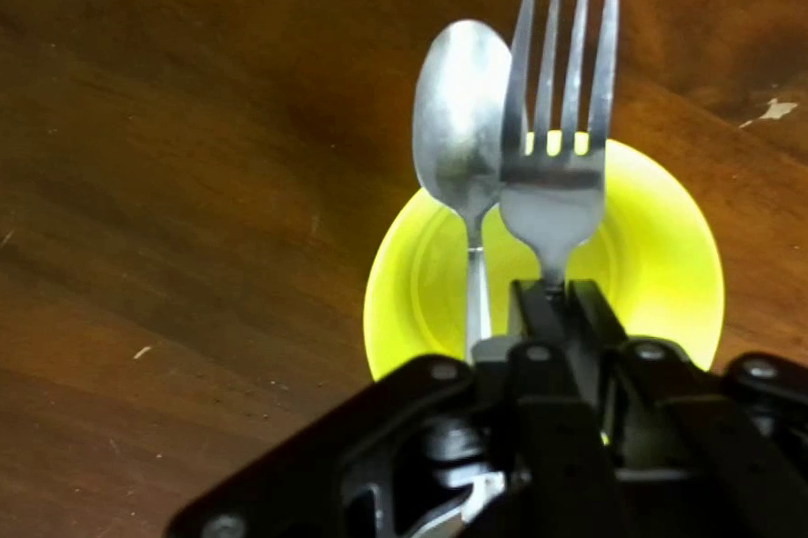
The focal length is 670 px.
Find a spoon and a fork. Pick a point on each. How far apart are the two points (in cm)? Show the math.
Spoon: pixel (462, 81), depth ≈ 18.0 cm
Fork: pixel (551, 158), depth ≈ 17.5 cm
Offset in the image plane ≈ 3.2 cm
Depth offset = 18.0 - 17.5 = 0.5 cm
Straight-line distance = √(offset in the image plane² + depth offset²) = √(3.2² + 0.5²) = 3.2 cm
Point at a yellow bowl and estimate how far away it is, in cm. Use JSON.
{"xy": [648, 256], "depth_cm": 26.2}
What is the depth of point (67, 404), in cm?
25.2
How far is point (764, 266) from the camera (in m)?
0.279
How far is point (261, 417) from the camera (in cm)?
26.3
